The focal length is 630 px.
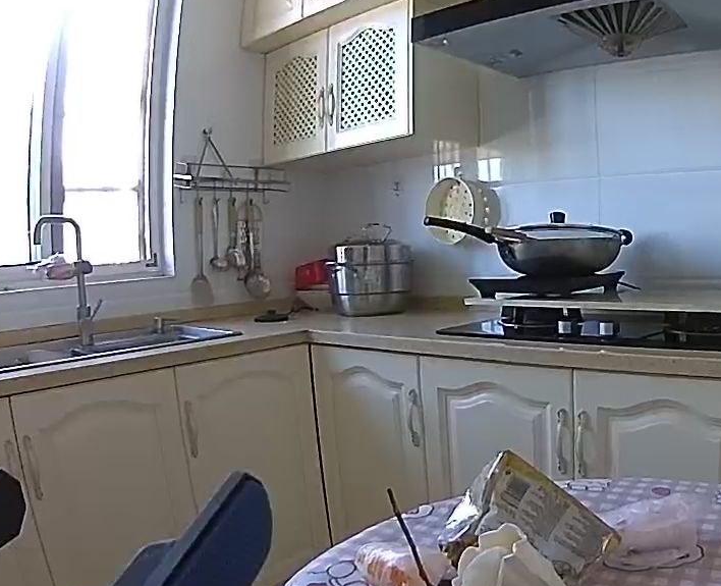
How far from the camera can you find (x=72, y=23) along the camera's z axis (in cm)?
185.3

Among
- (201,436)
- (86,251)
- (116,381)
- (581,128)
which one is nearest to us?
(116,381)

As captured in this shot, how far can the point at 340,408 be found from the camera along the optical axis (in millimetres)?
1697

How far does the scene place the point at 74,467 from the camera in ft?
4.189

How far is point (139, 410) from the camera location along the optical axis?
4.583ft

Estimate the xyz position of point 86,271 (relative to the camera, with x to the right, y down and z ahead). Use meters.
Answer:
(-0.815, -0.062, 1.725)

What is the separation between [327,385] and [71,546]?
821mm

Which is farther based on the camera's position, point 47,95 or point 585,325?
point 47,95

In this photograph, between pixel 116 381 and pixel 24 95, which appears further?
pixel 24 95

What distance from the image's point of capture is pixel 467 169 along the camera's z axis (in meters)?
2.028

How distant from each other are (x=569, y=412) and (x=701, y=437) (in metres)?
0.278

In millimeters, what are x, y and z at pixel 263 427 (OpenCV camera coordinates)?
(-268, 351, 1644)

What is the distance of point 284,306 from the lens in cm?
234.0

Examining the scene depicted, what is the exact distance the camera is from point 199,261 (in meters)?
2.155

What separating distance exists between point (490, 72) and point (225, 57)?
3.193 ft

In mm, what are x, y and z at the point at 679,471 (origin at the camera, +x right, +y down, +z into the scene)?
(581, 339, 1030)

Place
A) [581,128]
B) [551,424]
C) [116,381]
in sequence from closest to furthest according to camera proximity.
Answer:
[551,424] → [116,381] → [581,128]

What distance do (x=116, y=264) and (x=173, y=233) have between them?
229 mm

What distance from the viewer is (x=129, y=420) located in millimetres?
1378

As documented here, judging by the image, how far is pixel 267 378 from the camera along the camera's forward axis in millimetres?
1658

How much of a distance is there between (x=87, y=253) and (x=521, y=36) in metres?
1.541

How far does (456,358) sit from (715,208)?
79.5 cm

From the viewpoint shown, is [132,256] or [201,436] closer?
[201,436]
